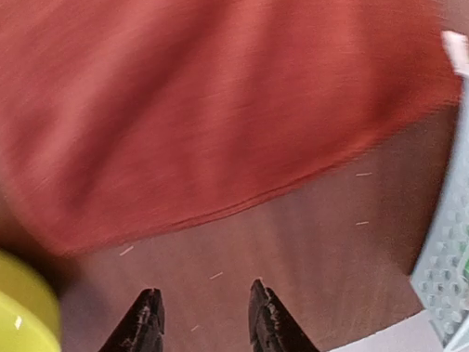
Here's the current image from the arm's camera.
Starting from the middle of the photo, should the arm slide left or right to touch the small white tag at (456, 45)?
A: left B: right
B
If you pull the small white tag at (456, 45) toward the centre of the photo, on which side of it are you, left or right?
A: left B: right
A
